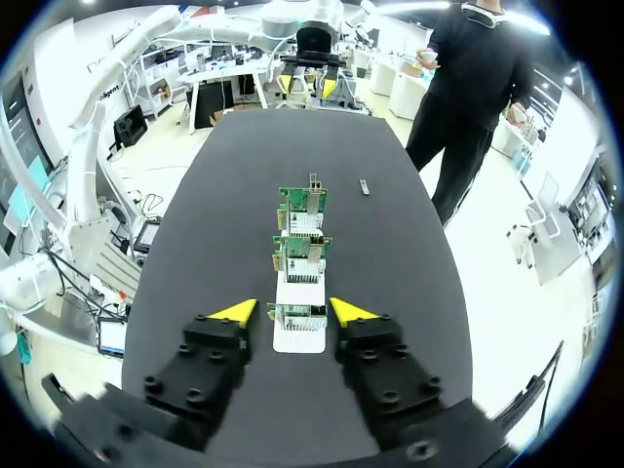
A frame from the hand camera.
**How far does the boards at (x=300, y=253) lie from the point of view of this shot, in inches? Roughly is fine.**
The boards at (x=300, y=253) sits about 10 in away.

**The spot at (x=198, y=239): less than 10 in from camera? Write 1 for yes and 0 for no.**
0

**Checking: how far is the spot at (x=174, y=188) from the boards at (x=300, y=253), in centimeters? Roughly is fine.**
About 178 cm, straight-line.

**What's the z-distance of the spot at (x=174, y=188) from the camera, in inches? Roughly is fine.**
Its depth is about 62 in.

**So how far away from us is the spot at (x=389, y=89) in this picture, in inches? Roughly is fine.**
Roughly 118 in from the viewpoint.

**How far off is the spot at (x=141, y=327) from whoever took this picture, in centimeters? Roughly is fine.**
About 27 cm.

